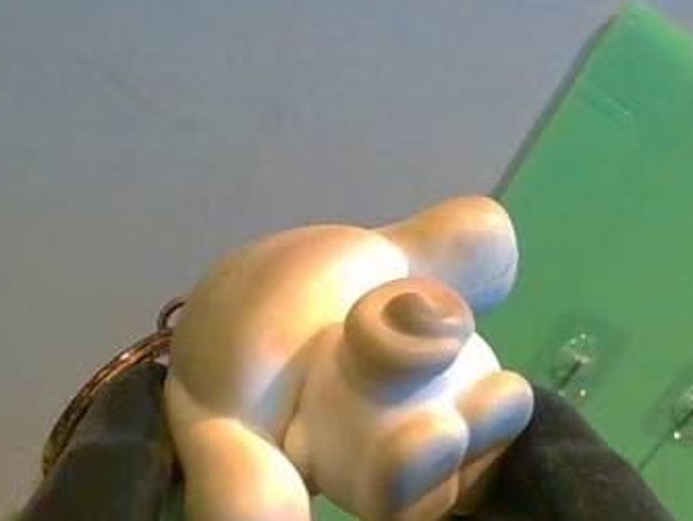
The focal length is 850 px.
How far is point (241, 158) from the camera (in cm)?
39.5
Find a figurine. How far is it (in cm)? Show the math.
Position in the image: (337, 378)
Edge pixels: (172, 442), (518, 375)
Span in the image = √((518 - 172)² + (442 - 375)²) = 352 px
True span ≈ 3.4 cm
Depth = focal length · true span / span in the image = 850 · 3.4 / 352 = 8.2 cm
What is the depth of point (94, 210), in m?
0.40
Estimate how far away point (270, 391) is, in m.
0.08
